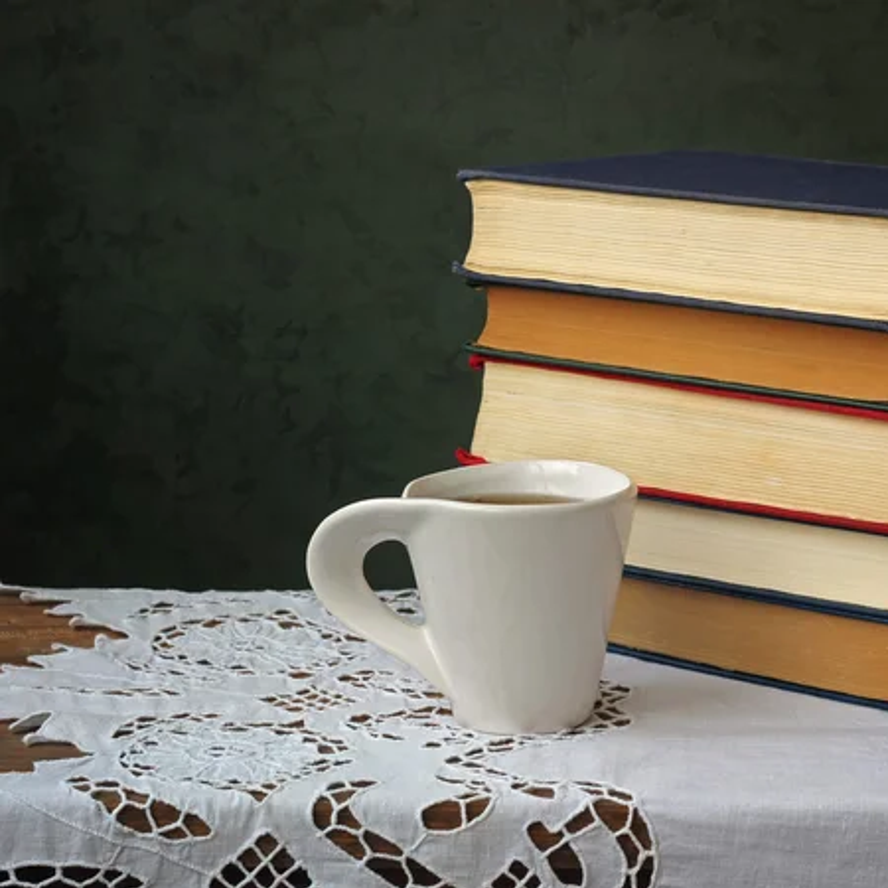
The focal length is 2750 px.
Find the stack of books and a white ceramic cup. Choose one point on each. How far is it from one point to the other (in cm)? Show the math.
Stack of books: pixel (823, 407), depth ~ 87.5 cm
White ceramic cup: pixel (492, 587), depth ~ 83.7 cm
Difference across the image ~ 11.8 cm
Depth difference = 87.5 - 83.7 = 3.8 cm
Straight-line distance = sqrt(difference across the image**2 + depth difference**2) = sqrt(11.8**2 + 3.8**2) = 12.4 cm
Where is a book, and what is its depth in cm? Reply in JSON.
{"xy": [800, 235], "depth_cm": 87.1}
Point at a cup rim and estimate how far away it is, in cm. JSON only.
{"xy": [506, 466], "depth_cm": 89.7}
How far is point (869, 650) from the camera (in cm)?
88.4
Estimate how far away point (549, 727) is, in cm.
85.4
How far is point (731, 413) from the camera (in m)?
0.902
